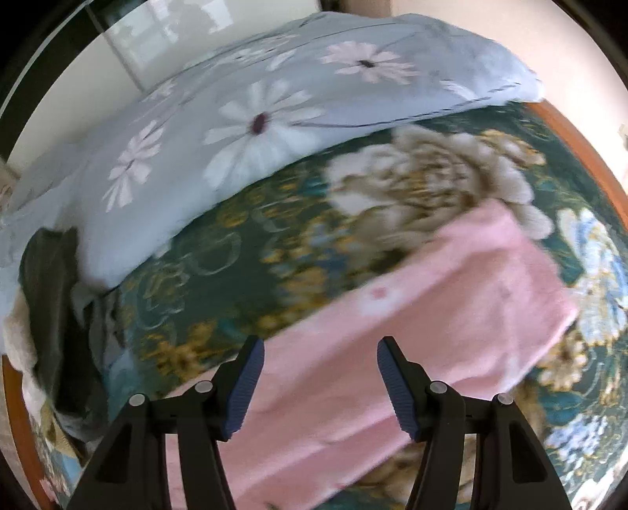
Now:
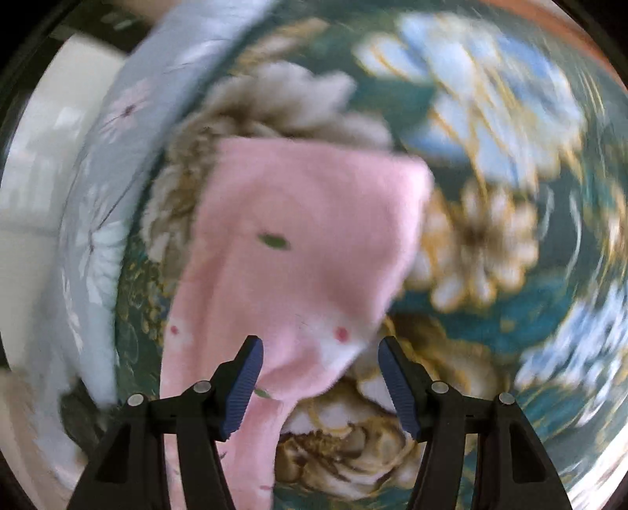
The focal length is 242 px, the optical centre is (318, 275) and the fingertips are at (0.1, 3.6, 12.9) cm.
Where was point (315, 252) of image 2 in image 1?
[519, 318]
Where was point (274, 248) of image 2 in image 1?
[504, 302]
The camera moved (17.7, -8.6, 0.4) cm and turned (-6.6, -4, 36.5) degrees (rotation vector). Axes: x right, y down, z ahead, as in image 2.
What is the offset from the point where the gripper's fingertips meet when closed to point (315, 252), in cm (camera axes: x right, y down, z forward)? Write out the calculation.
Same point in image 1: (519, 318)
Lens distortion: too large to triangulate
Estimated depth ≈ 14.1 cm
Right of the camera = (x − centre x) × depth ÷ focal length = (315 − 318) × 14.1 ÷ 242 = -0.2 cm
Down from the camera = (y − centre y) × depth ÷ focal length = (252 − 275) × 14.1 ÷ 242 = -1.3 cm
From the fingertips = (right, down, depth) − fingertips = (-0.2, -1.3, 14.1) − (0.1, 3.6, 12.9) = (-0.3, -4.9, 1.2) cm
Is that point where the fingertips would close? no
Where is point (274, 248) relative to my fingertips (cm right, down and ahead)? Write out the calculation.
Same point in image 1: (504, 302)
Lens distortion: too large to triangulate
Estimated depth ≈ 15.0 cm
Right of the camera = (x − centre x) × depth ÷ focal length = (274 − 318) × 15.0 ÷ 242 = -2.7 cm
Down from the camera = (y − centre y) × depth ÷ focal length = (248 − 275) × 15.0 ÷ 242 = -1.7 cm
From the fingertips = (right, down, depth) − fingertips = (-2.7, -1.7, 15.0) − (0.1, 3.6, 12.9) = (-2.8, -5.3, 2.1) cm
Is that point where the fingertips would close? no
